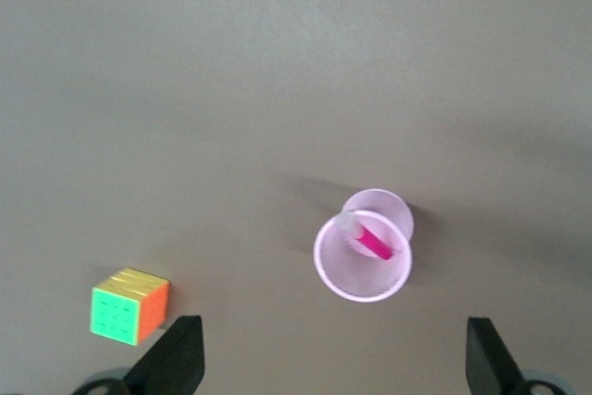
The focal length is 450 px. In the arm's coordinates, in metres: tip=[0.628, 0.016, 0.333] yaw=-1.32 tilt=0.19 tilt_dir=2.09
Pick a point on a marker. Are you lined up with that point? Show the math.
Marker: at (375, 242)
Spot straight below the gripper: (408, 190)
Gap right in the image ≈ -0.031 m
Gap up in the image ≈ -0.047 m
Image right, in the arm's axes = (cos(yaw), sin(yaw)) = (cos(-1.32), sin(-1.32)) = (0.248, -0.969)
Image up, in the arm's axes = (-sin(yaw), cos(yaw)) = (0.969, 0.248)
Move = gap right × image right + gap up × image up = -0.031 × (0.248, -0.969) + (-0.047) × (0.969, 0.248) = (-0.053, 0.018) m
Target = tip + move = (0.628, 0.016) + (-0.053, 0.018) = (0.575, 0.034) m
Length of the move = √((-0.053)² + 0.018²) = 0.056 m
Lined up (within 0.02 m)? 0.056 ≥ 0.02, so no
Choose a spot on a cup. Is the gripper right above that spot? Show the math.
Cup: at (362, 262)
Spot straight below the gripper: (408, 190)
Gap right in the image ≈ -0.049 m
Gap up in the image ≈ -0.078 m
Image right, in the arm's axes = (cos(yaw), sin(yaw)) = (cos(-1.32), sin(-1.32)) = (0.248, -0.969)
Image up, in the arm's axes = (-sin(yaw), cos(yaw)) = (0.969, 0.248)
Move = gap right × image right + gap up × image up = -0.049 × (0.248, -0.969) + (-0.078) × (0.969, 0.248) = (-0.088, 0.028) m
Target = tip + move = (0.628, 0.016) + (-0.088, 0.028) = (0.540, 0.044) m
Length of the move = √((-0.088)² + 0.028²) = 0.092 m
Lined up (within 0.02 m)? 0.092 ≥ 0.02, so no
